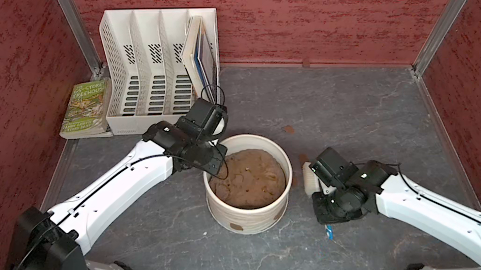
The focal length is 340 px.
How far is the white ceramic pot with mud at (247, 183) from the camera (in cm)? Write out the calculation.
Edge pixels: (247, 132), (247, 234)
True size: about 23.9 cm
Size in the image = 234 - 132 = 102 px
Depth = focal length * true size / size in the image = 340 * 23.9 / 102 = 79.7 cm
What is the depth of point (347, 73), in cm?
121.7
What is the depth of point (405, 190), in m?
0.547
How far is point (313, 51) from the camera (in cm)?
123.3
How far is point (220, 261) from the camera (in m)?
0.817
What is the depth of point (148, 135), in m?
0.566
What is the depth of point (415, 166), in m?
0.989
